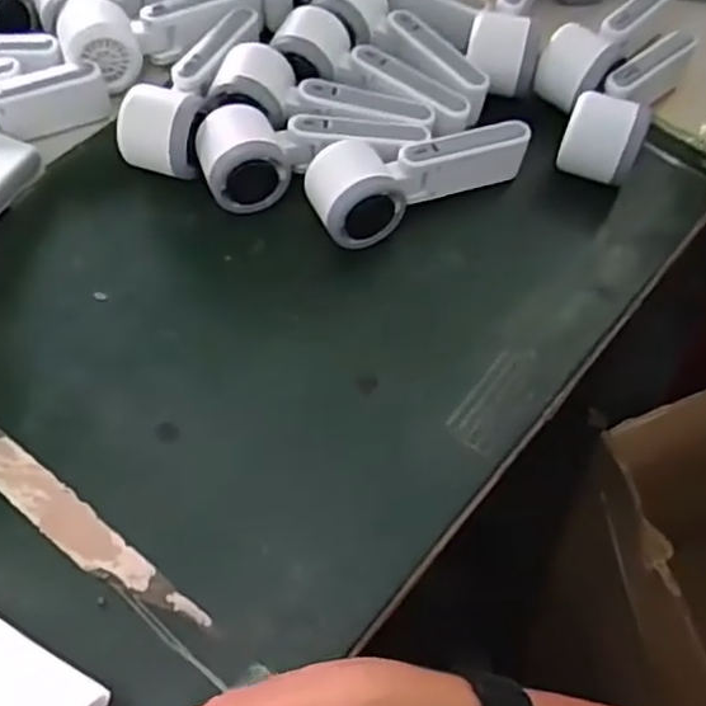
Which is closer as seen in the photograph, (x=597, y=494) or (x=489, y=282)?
(x=489, y=282)

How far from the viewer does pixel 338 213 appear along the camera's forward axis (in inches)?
20.88

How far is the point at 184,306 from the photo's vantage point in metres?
0.53

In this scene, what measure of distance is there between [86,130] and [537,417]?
1.334ft

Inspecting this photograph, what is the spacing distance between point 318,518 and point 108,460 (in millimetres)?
135

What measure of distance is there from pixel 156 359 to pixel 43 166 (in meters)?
0.20

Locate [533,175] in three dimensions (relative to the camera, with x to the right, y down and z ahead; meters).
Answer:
(0.142, -0.138, 0.615)

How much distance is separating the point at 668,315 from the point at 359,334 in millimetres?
825

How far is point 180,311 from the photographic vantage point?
52.8cm

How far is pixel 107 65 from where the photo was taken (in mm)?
606

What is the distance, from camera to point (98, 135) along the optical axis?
0.61 meters

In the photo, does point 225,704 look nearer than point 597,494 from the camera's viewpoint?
Yes

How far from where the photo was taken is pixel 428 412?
1.615 feet

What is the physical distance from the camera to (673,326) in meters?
1.17

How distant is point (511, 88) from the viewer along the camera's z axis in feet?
2.04

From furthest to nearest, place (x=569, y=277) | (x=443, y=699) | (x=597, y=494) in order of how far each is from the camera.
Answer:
(x=597, y=494) > (x=569, y=277) > (x=443, y=699)

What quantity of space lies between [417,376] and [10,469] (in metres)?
0.26

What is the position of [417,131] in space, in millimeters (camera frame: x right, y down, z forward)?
(47, -161, 575)

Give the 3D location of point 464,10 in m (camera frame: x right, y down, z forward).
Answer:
(0.088, -0.268, 0.627)

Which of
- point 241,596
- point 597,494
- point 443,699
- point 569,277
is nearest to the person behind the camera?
point 443,699

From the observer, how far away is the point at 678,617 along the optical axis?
1.914 feet

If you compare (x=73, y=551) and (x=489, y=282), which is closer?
(x=73, y=551)

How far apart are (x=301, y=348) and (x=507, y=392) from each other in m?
0.14
